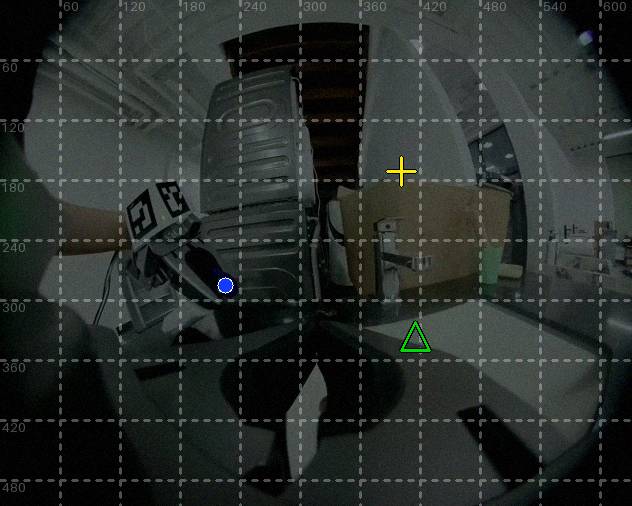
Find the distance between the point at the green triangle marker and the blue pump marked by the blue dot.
30.8 cm
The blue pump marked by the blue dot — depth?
19.9 cm
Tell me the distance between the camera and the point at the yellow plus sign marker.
102.4 cm
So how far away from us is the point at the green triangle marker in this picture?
19.6 cm
